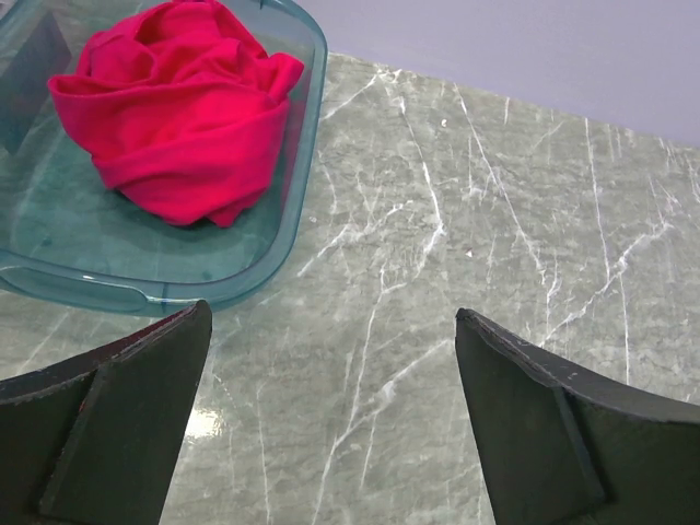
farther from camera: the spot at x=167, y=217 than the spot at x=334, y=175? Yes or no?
No.
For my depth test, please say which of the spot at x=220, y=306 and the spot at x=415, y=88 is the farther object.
The spot at x=415, y=88.
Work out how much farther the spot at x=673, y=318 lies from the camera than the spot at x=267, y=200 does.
105 mm.
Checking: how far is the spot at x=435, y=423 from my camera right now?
372 mm.
